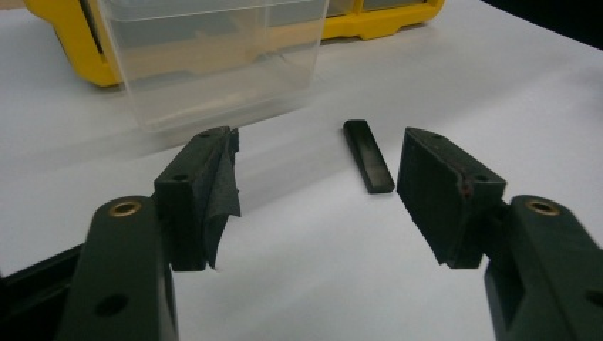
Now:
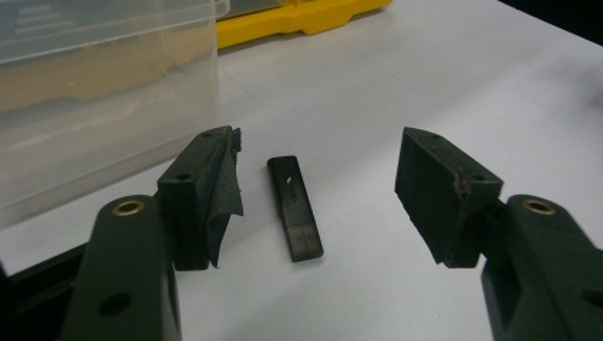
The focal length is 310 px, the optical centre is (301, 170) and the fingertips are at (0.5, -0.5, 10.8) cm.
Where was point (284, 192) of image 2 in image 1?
[360, 144]
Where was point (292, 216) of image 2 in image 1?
[368, 160]
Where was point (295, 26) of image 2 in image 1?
[355, 31]
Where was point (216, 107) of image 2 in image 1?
[309, 83]
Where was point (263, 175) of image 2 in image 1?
[340, 134]
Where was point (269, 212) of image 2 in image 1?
[346, 159]
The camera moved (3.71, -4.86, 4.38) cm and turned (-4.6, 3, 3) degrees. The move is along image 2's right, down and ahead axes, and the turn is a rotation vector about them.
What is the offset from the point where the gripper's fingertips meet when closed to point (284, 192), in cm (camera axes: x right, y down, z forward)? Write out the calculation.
Same point in image 1: (360, 144)
Lens distortion: small
Without the rotation = (360, 144) rotated by (4.6, -3, -3) degrees = (342, 116)
Disparity in y = 116 − 192 = -76 px
Pixels from centre = 116 − 170 = -54 px
Depth = (focal length × move down − pixels from centre × move ahead) ÷ disparity = (310 × (-4.86) − (-54) × 4.38) ÷ (-76) = (-1506.6 − (-236.52)) ÷ (-76) = -1270.08 ÷ (-76) = 16.7 cm
Right of the camera = (x − centre x) × depth ÷ focal length = (284 − 301) × 16.7 ÷ 310 = -0.9 cm
Down from the camera = (y − centre y) × depth ÷ focal length = (192 − 170) × 16.7 ÷ 310 = 1.2 cm
From the fingertips = (right, down, depth) − fingertips = (-0.9, 1.2, 16.7) − (0.5, -0.5, 10.8) = (-1.4, 1.7, 5.9) cm
Between the fingers? no
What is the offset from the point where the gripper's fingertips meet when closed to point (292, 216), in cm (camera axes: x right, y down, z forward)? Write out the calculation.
Same point in image 1: (368, 160)
Lens distortion: small
Without the rotation = (368, 160) rotated by (4.6, -3, -3) degrees = (350, 132)
Disparity in y = 132 − 216 = -84 px
Pixels from centre = 132 − 170 = -38 px
Depth = (focal length × move down − pixels from centre × move ahead) ÷ disparity = (310 × (-4.86) − (-38) × 4.38) ÷ (-84) = (-1506.6 − (-166.44)) ÷ (-84) = -1340.16 ÷ (-84) = 16.0 cm
Right of the camera = (x − centre x) × depth ÷ focal length = (292 − 301) × 16.0 ÷ 310 = -0.5 cm
Down from the camera = (y − centre y) × depth ÷ focal length = (216 − 170) × 16.0 ÷ 310 = 2.4 cm
From the fingertips = (right, down, depth) − fingertips = (-0.5, 2.4, 16.0) − (0.5, -0.5, 10.8) = (-1.0, 2.9, 5.2) cm
Between the fingers? no
